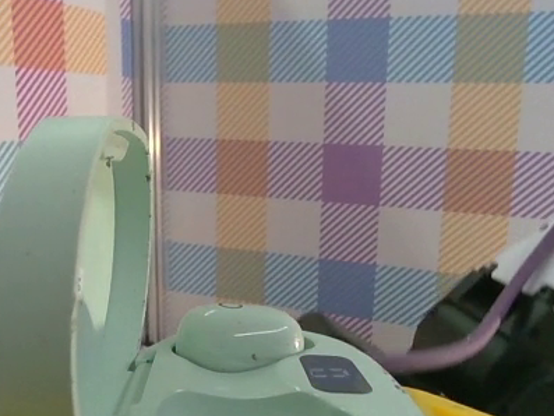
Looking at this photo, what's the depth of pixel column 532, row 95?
Depth: 71.7 cm.
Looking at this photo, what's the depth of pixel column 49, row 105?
Depth: 70.9 cm.
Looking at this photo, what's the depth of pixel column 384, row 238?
Depth: 80.9 cm.
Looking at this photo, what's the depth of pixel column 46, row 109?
Depth: 70.4 cm.
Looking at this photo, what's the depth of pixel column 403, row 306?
Depth: 81.3 cm.
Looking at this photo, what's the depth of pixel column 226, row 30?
Depth: 84.2 cm.
